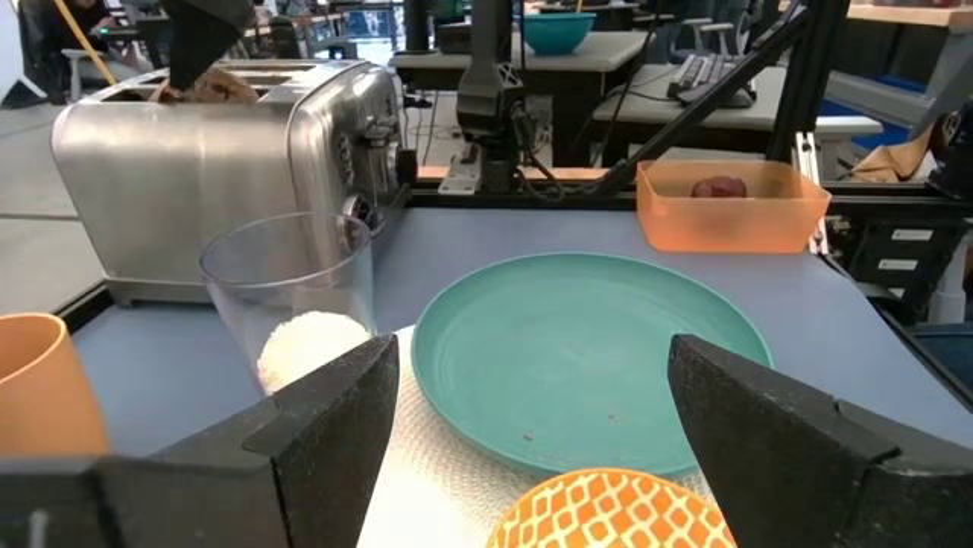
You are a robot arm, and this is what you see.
What's the left-right separation from the fingertips to the bowl located at (610, 510)? Use a full sentence. Answer: The TCP must translate sideways to align with the bowl located at (610, 510), by 0.045 meters right.
How far do you have to raise or lower the gripper, in its own frame, to point straight at the bowl located at (610, 510)? Use a full sentence. Answer: According to the wrist camera, the bowl located at (610, 510) sits relative to the claw's center line at 0.124 meters down.
How far forward must the end effector still travel before its fingertips draw level with the bowl located at (610, 510)? Use a full sentence. Answer: Moving straight along its axis, the tool tip reaches the level of the bowl located at (610, 510) after 0.081 meters.
